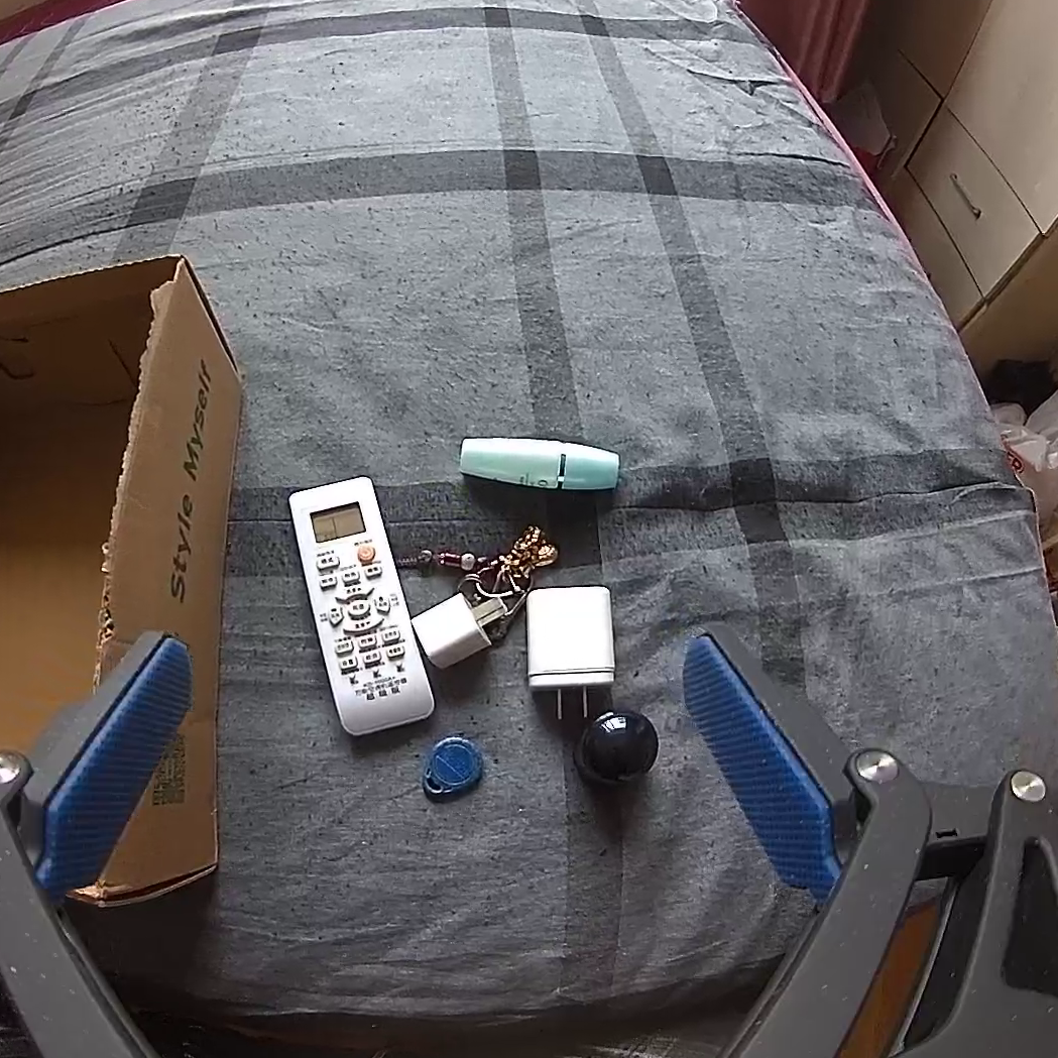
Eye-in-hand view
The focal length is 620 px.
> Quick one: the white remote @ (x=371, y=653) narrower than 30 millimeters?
no
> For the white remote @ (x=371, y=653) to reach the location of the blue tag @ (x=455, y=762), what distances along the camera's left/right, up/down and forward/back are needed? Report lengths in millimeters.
right by 41, down by 53 and back by 17
